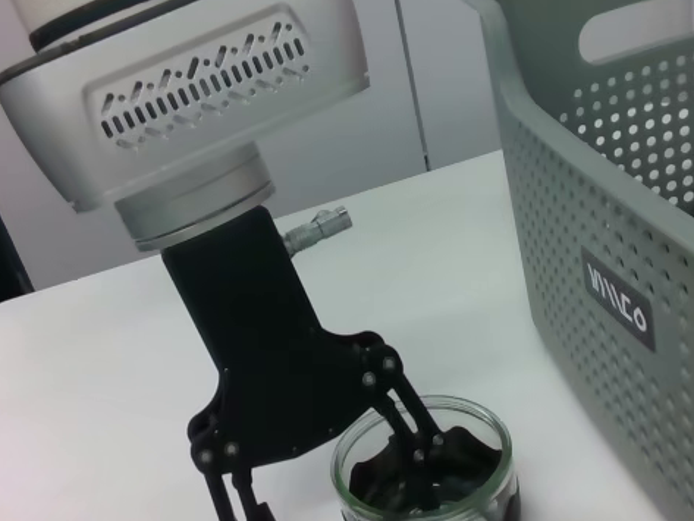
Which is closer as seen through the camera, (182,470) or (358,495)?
(358,495)

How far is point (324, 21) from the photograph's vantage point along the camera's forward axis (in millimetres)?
269

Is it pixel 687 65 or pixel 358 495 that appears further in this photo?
pixel 687 65

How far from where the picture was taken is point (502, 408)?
445 mm

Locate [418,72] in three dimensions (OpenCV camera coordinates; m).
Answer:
(0.063, -0.164, 0.773)

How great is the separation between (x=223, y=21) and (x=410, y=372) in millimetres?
273

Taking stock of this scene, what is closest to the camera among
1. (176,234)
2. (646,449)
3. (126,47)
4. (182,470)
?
(126,47)

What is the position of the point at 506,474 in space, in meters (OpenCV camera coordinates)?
(0.063, 0.085, 0.351)

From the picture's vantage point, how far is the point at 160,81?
259 mm

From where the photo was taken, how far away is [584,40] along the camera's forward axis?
2.525 feet

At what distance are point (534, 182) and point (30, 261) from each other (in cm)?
56.8

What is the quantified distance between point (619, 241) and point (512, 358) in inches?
7.02

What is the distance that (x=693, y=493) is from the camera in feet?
1.04

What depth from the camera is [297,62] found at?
0.27 meters

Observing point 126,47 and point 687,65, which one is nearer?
point 126,47

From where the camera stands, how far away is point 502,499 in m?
0.35

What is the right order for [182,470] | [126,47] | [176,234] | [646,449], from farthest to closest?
[182,470], [646,449], [176,234], [126,47]

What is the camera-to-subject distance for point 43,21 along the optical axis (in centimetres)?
27.9

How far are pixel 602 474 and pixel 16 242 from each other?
599mm

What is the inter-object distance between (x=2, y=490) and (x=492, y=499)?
0.908 feet

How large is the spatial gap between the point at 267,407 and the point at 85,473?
0.20 meters

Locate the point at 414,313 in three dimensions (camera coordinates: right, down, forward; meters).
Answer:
(0.041, 0.032, 0.539)

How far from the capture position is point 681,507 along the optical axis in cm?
33.2
